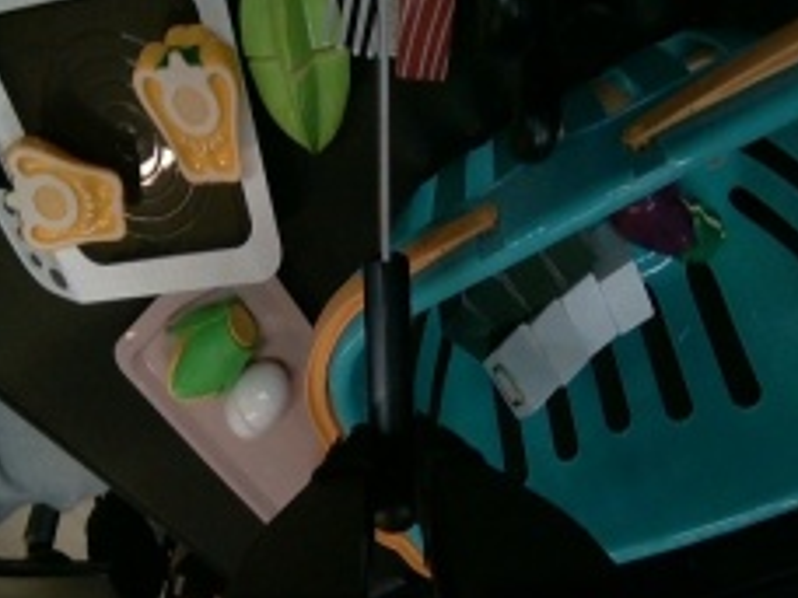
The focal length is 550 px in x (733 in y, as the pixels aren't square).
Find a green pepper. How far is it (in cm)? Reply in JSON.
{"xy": [299, 68], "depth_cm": 27.0}
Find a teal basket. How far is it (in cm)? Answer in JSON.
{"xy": [694, 424], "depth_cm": 31.5}
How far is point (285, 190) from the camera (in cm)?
35.2
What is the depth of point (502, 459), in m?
0.365
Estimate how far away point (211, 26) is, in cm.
26.7
